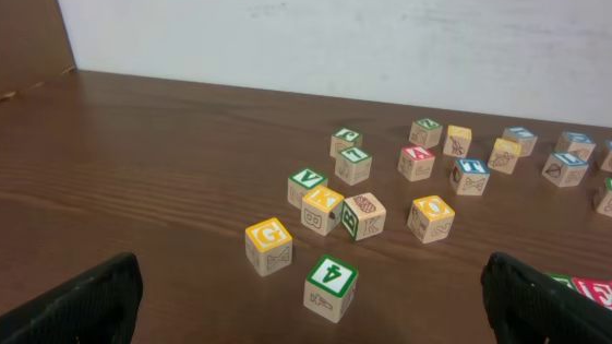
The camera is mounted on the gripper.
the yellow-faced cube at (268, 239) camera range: 28.8 cm.
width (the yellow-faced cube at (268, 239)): 3.9 cm.
